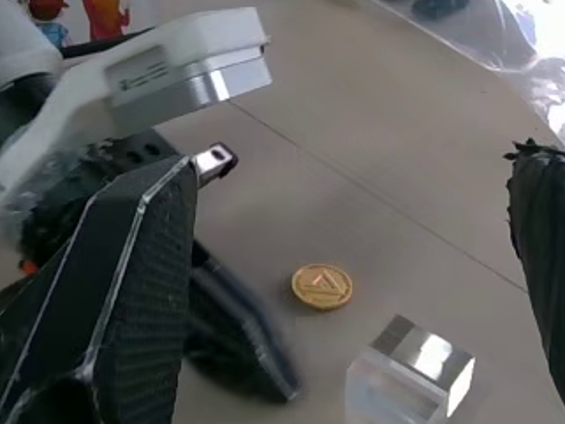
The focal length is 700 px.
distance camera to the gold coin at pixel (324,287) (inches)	10
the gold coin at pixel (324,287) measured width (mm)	22
